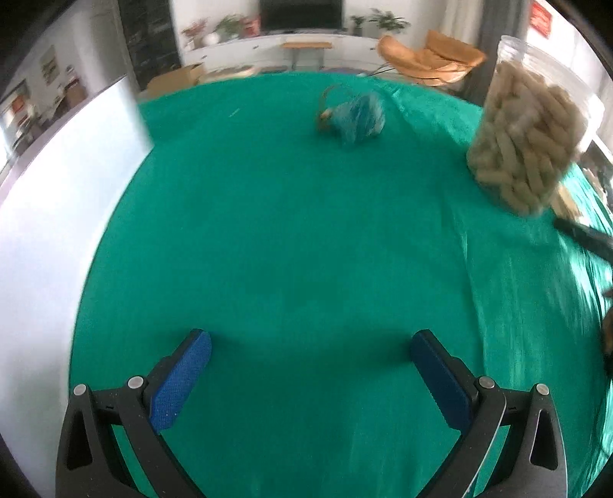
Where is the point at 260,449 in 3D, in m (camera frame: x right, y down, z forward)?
(-0.023, 0.086, 0.082)

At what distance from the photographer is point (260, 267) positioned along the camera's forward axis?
0.13 metres

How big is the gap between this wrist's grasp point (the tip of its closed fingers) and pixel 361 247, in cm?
5.3

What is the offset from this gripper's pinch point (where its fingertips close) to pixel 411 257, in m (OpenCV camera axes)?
(0.061, -0.038, 0.002)

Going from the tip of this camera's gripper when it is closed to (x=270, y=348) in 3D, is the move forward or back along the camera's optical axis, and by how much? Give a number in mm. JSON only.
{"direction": "back", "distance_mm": 23}

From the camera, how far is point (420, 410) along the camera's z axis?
0.09 meters

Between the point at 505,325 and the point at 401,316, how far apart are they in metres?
0.08

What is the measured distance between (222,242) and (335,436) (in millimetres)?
123

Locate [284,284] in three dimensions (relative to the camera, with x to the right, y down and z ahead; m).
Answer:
(-0.014, 0.012, 0.124)

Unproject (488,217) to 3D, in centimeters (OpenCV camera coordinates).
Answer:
(14.8, -3.8, 15.2)

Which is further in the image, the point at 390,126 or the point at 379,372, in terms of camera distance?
the point at 390,126

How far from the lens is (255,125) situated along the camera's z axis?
0.682 ft

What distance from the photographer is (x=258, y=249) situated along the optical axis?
134mm

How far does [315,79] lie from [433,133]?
20.7cm

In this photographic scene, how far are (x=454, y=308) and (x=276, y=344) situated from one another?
0.10 meters

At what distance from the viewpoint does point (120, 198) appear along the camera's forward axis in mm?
163

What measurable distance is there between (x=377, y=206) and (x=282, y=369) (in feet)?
0.38

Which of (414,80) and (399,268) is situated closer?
(399,268)

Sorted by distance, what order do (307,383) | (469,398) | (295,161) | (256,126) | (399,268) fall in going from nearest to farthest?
(469,398) < (307,383) < (399,268) < (295,161) < (256,126)

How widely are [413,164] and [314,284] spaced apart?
0.459 feet

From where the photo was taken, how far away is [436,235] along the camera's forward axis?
140 millimetres

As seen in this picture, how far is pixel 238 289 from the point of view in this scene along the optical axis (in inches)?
4.81

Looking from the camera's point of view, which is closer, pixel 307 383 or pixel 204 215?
pixel 307 383

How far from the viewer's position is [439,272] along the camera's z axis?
127 millimetres

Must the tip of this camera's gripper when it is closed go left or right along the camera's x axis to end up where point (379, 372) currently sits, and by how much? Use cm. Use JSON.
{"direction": "right", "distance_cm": 3.4}

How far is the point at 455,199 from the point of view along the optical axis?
0.16 meters

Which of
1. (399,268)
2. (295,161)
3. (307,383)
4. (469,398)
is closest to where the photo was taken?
(469,398)
